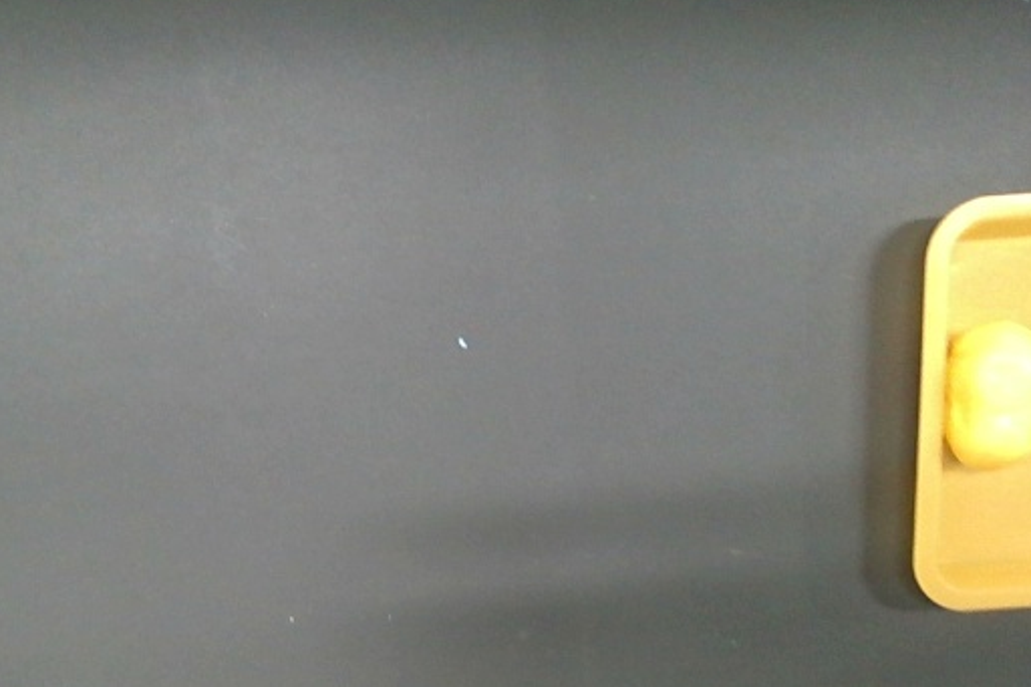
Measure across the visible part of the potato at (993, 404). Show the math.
True size ≈ 9.2 cm
Edges: (993, 321), (993, 468)
Apparent size = 468 - 321 = 147 px
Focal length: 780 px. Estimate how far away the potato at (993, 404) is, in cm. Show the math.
Depth = focal length × true size / apparent size = 780 × 9.2 / 147 = 48.8 cm
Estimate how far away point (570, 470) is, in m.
0.522
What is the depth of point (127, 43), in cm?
47.6
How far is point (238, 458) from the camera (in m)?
0.518
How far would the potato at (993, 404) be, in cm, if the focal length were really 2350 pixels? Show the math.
Depth = focal length × true size / apparent size = 2350 × 9.2 / 147 = 147.1 cm
